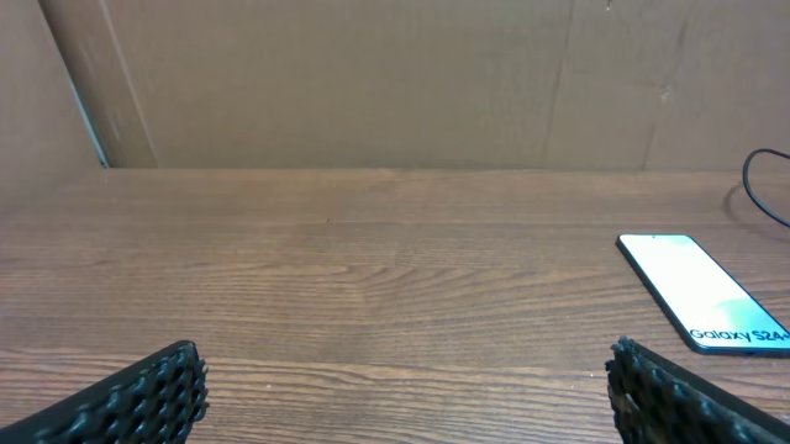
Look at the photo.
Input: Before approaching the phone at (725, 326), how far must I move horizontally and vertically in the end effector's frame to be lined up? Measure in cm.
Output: right: 25.4 cm, then down: 13.4 cm
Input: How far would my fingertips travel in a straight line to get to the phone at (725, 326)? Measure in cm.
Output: about 33.3 cm
